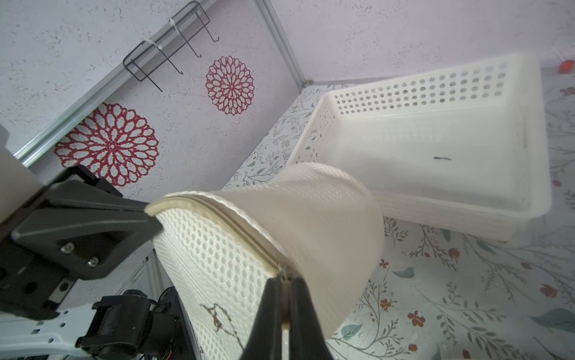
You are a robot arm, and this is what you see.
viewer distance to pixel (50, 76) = 43 cm
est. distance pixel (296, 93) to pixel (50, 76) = 70 cm
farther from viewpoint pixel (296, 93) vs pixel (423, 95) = Pixel (296, 93)
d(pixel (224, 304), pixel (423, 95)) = 46 cm
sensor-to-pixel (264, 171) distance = 59 cm
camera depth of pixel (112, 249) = 16 cm
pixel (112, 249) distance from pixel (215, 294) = 10 cm
